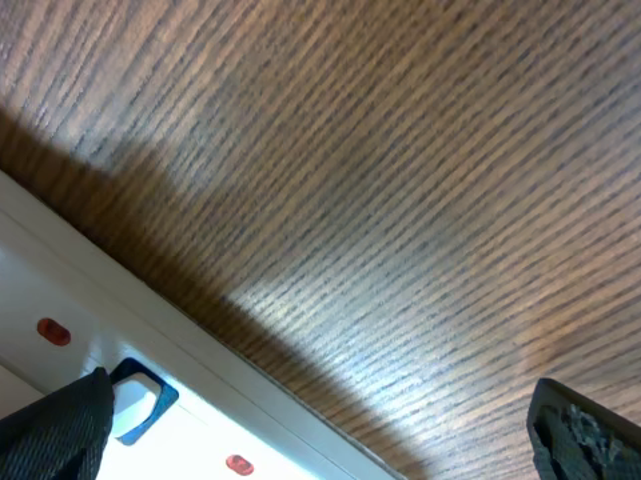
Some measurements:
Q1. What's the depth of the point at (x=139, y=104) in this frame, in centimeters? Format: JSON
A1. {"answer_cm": 8.7}

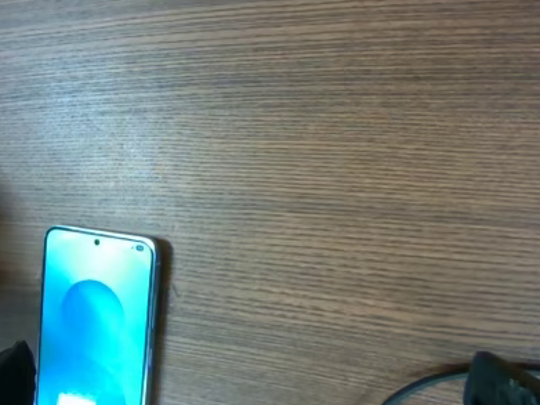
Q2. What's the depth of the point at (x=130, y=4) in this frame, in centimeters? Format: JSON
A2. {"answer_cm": 23.3}

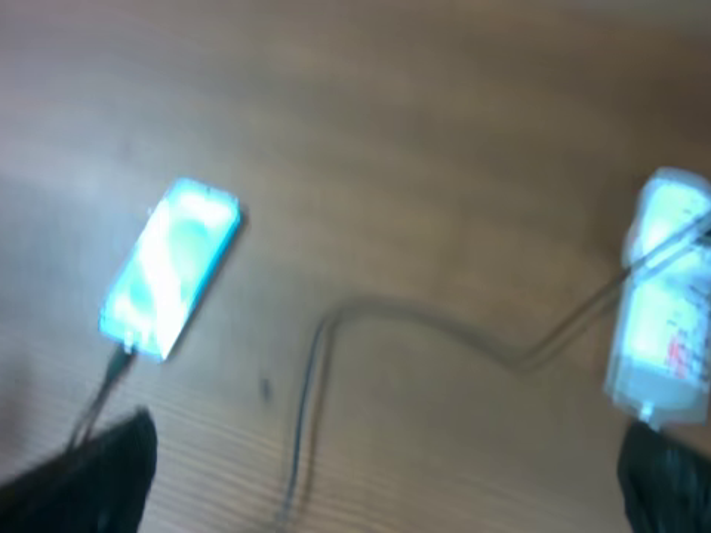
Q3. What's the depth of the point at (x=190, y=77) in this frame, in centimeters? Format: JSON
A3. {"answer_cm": 51.1}

